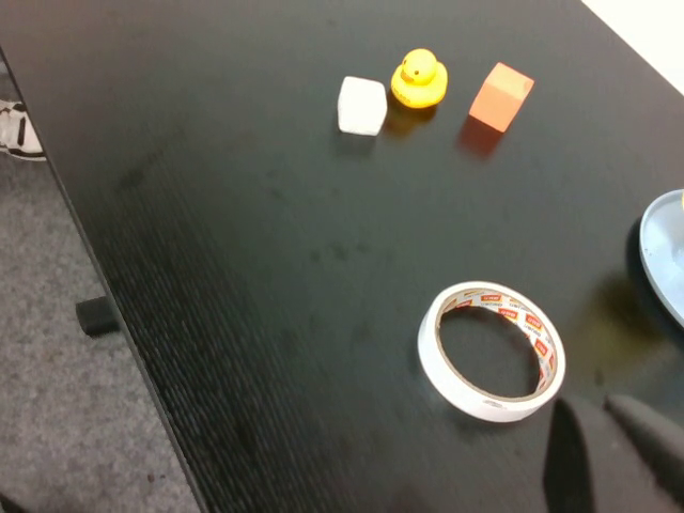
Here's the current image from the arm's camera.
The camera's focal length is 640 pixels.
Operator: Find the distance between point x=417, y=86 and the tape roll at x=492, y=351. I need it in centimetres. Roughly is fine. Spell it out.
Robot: twenty-two centimetres
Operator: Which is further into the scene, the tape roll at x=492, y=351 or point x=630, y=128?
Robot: point x=630, y=128
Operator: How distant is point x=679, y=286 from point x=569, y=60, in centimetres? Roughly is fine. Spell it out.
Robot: twenty-six centimetres
